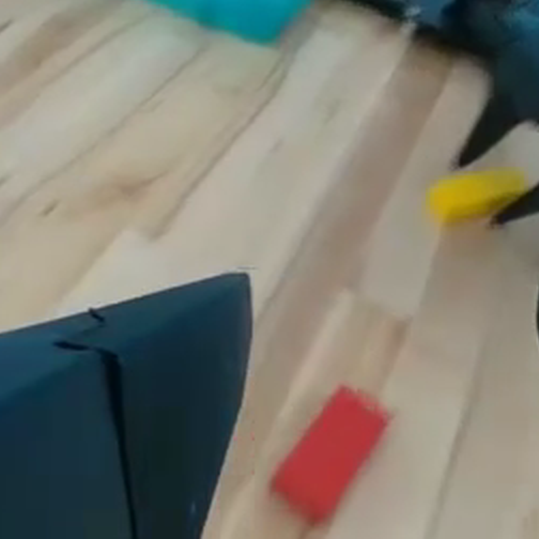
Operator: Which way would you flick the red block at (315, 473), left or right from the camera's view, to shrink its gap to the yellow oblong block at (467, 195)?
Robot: right
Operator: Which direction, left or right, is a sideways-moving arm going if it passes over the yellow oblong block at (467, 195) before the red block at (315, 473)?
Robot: left
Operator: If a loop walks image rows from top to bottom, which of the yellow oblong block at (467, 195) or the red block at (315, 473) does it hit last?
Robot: the red block
